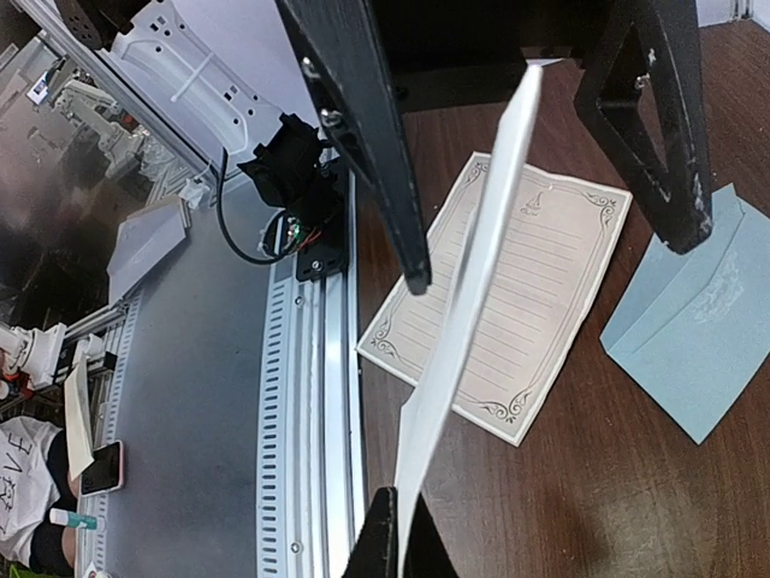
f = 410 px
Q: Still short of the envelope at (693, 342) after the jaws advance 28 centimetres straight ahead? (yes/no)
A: No
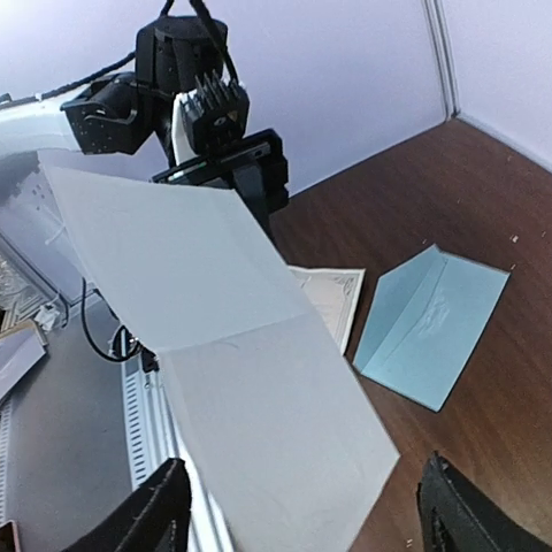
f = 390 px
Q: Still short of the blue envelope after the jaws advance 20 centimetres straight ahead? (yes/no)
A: Yes
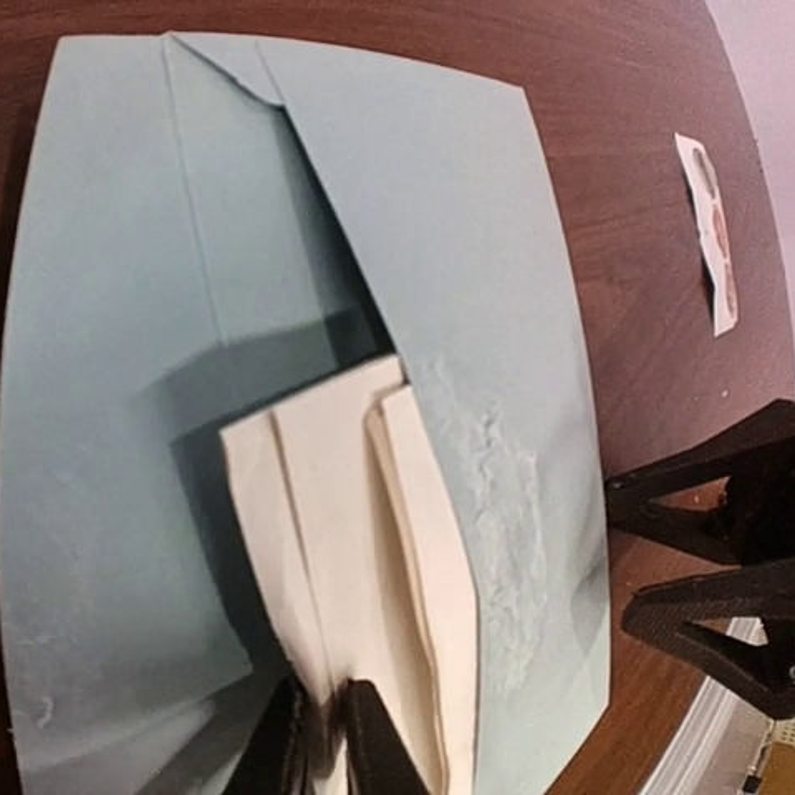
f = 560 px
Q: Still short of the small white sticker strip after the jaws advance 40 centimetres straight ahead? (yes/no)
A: No
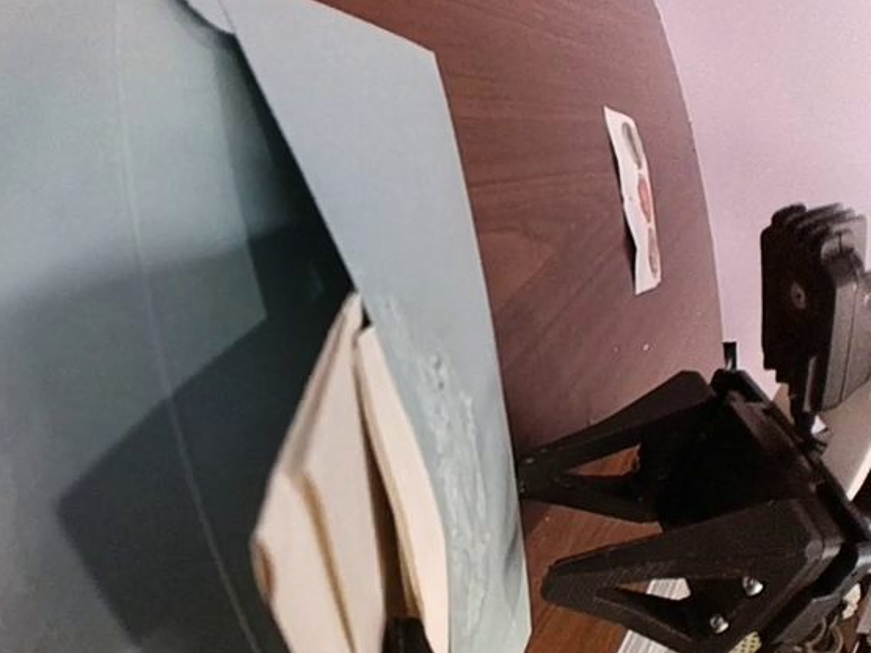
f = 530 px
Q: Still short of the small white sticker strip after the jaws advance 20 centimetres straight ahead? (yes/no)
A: Yes
